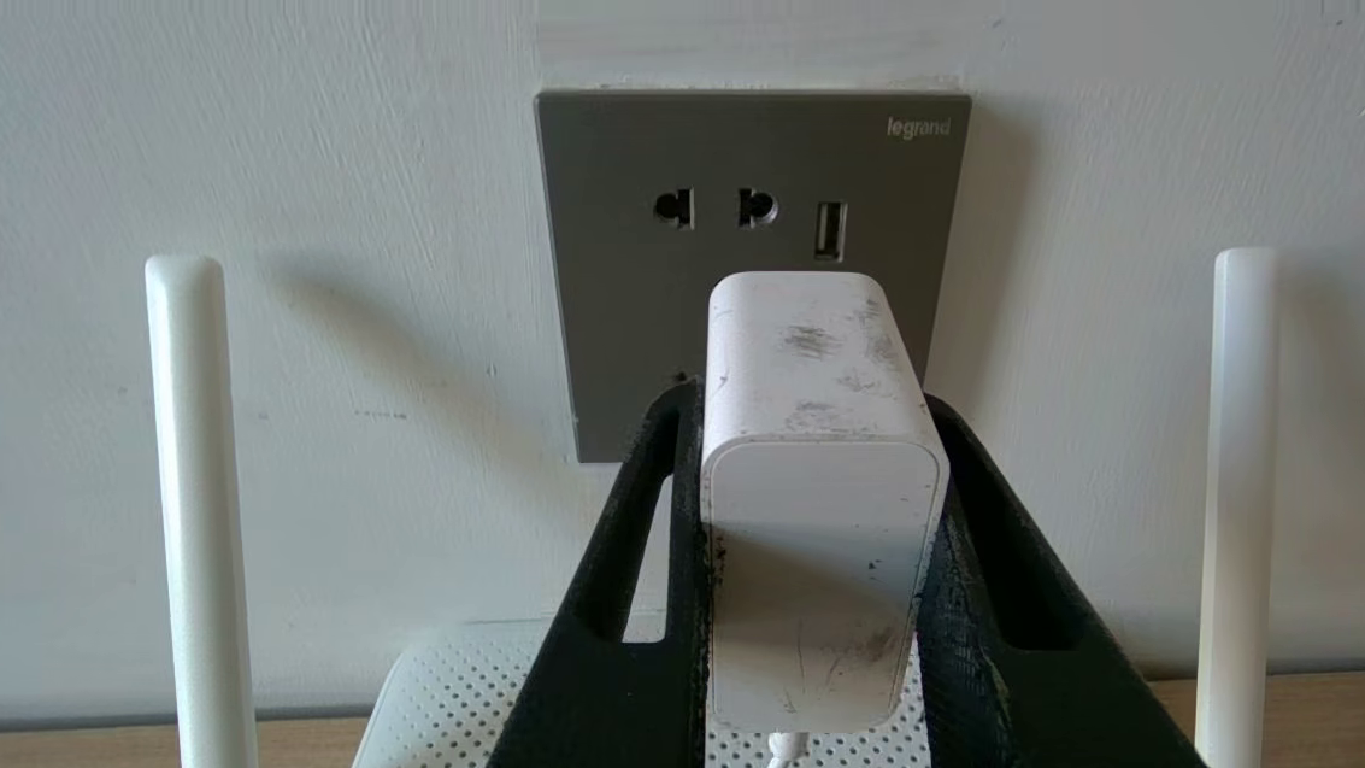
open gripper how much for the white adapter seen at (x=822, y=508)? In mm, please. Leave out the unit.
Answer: 29
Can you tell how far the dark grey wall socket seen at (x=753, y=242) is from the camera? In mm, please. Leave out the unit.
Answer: 171
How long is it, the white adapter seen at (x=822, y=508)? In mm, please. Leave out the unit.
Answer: 70
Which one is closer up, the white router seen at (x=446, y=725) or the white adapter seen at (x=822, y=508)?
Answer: white adapter
